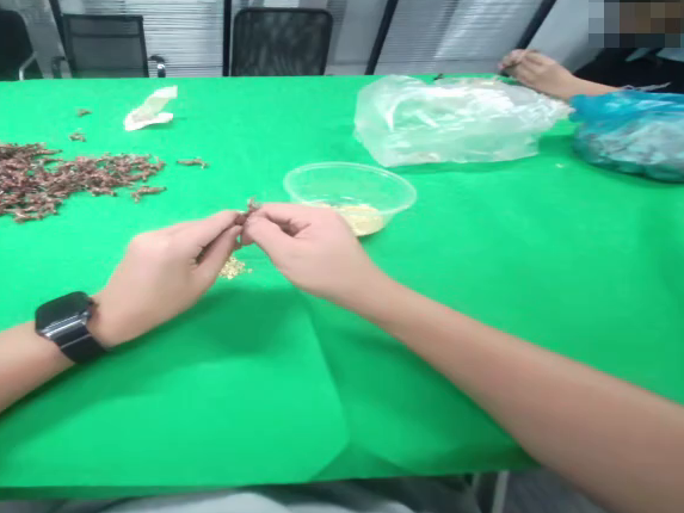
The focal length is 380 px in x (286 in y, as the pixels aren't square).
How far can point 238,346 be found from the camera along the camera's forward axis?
296mm

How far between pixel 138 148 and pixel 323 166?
343mm

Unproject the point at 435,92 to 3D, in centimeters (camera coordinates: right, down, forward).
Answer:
(12.5, -30.8, 58.0)

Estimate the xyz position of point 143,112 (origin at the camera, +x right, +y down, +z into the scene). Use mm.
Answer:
(-369, -373, 625)

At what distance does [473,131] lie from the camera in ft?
2.03

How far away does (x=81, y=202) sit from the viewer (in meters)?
0.40

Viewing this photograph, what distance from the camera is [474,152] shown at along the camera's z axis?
66.7cm

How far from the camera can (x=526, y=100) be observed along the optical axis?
0.64 metres

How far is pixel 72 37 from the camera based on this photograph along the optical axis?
5.124ft

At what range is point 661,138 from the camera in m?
0.68

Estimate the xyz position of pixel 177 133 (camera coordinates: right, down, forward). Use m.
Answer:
(-0.294, -0.308, 0.629)

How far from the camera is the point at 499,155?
0.69 m

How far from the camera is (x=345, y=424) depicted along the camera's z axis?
28.1 centimetres
